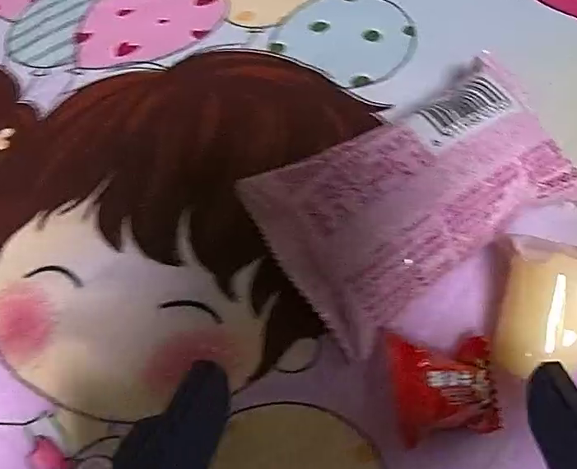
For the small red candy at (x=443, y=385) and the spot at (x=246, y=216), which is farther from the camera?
spot at (x=246, y=216)
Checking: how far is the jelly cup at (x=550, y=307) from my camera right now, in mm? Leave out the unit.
125
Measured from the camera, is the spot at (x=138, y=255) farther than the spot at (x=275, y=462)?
Yes.
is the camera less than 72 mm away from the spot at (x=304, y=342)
No.
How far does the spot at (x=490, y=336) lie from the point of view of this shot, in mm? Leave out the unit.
144
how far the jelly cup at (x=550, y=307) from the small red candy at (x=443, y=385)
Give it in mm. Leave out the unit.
38
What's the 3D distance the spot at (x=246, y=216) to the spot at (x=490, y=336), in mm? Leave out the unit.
84
